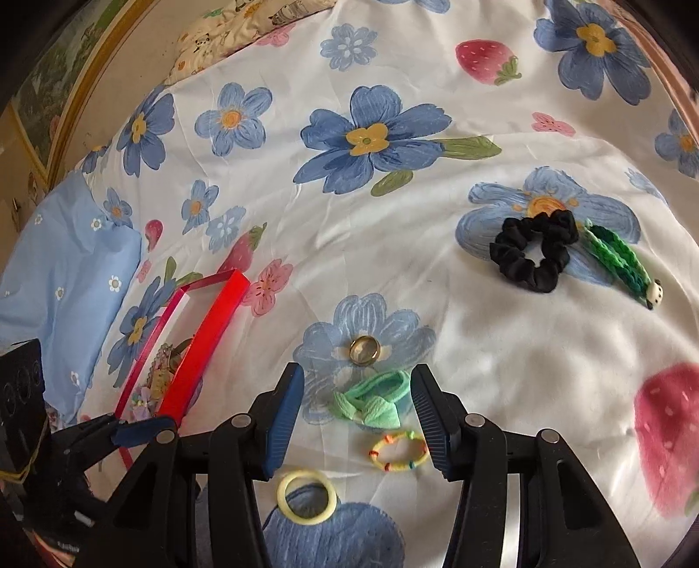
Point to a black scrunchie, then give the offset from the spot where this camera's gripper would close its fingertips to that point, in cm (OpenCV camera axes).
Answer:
[534, 254], offset (12.7, -6.9, 3.0)

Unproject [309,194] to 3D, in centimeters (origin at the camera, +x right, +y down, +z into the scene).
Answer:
(-7.0, -16.1, 38.7)

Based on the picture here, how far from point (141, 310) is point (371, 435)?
2.032ft

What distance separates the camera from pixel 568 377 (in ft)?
0.369

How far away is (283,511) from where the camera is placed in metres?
0.121

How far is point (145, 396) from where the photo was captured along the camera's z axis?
0.839 feet

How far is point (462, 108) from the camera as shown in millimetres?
332

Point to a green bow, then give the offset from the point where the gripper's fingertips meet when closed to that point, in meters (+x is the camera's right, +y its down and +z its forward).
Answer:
(371, 402), offset (0.008, 0.022, 0.015)

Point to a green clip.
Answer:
[620,258]

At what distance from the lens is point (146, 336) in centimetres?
40.6

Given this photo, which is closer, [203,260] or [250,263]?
[250,263]

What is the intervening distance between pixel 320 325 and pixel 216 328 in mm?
139

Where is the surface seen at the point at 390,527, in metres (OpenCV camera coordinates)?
(0.019, 0.122, 0.104)

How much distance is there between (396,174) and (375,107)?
0.195m

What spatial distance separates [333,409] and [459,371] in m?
0.086

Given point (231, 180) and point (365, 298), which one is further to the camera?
point (231, 180)

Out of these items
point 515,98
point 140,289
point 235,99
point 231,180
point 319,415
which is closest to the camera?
point 319,415

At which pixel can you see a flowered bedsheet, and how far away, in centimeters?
[502, 332], 14.9 centimeters

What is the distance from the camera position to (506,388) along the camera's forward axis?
0.130 meters

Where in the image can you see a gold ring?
(363, 351)

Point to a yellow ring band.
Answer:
(307,496)

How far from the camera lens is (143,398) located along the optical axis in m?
0.253

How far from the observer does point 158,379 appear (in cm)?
24.6
